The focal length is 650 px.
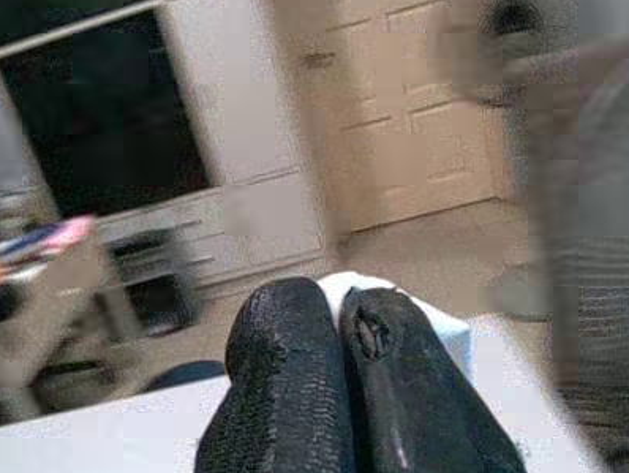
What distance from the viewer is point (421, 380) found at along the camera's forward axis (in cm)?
6.8

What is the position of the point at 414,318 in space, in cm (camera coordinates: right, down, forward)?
(1.2, 1.0, 8.0)

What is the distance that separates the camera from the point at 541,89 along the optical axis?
803 millimetres

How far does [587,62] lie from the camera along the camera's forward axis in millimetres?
760

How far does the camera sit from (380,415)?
6.5cm

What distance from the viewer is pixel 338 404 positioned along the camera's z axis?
0.066 meters

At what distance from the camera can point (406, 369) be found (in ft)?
0.228

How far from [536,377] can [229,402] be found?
0.485 meters

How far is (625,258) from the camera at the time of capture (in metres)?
0.631

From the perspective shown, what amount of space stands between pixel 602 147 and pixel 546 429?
0.957ft

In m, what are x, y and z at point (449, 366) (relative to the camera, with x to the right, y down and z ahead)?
(0.015, 0.015, 0.073)

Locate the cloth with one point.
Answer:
(446, 329)

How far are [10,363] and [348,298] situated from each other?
39.48 inches

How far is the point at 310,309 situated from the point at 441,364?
1.8cm

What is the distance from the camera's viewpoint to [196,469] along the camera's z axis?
2.53 inches
